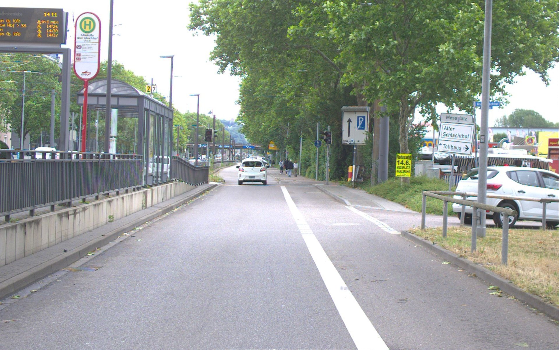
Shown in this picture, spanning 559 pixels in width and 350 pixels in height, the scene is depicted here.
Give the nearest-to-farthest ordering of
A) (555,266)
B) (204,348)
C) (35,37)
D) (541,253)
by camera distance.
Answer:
(204,348), (555,266), (541,253), (35,37)

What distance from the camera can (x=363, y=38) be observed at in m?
35.1

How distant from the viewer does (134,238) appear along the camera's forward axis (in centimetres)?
1892

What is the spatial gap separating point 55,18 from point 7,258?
6.40 m

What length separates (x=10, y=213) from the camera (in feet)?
42.6

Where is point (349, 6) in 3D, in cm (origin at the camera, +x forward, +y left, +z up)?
(3512, -254, 575)

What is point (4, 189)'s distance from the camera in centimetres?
1269

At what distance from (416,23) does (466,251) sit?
72.3ft

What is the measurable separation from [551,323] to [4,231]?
260 inches

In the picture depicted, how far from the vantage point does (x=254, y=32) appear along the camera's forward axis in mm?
52695

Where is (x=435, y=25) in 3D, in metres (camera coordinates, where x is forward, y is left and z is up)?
(36.66, -5.78, 5.31)

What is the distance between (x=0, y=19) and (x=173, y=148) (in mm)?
15667

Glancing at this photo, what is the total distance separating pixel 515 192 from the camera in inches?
944

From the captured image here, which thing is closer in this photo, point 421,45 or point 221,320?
point 221,320

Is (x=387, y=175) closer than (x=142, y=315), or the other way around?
(x=142, y=315)

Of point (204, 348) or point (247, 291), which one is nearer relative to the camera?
point (204, 348)

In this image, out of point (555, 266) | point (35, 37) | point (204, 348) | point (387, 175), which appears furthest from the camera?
point (387, 175)

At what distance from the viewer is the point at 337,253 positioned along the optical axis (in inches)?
636

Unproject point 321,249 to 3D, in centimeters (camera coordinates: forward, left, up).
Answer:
(1698, -75, -132)

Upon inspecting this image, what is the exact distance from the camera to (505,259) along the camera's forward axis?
47.3 ft

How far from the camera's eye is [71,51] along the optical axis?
17525mm

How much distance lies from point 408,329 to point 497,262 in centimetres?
518

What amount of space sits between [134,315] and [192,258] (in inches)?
218
